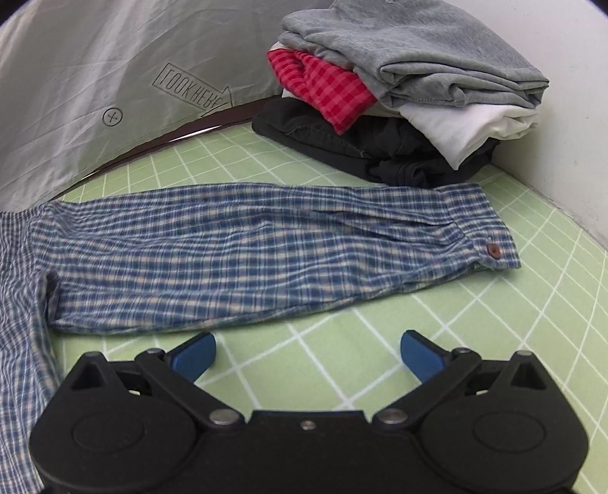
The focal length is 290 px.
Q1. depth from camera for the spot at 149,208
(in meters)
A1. 0.245 metres.

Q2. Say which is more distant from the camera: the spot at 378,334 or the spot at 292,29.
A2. The spot at 292,29.

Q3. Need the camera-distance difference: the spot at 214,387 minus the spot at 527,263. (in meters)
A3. -0.063 metres.

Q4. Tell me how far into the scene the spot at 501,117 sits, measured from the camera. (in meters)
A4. 0.181 metres.

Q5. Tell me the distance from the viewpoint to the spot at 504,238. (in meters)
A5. 0.183 metres.

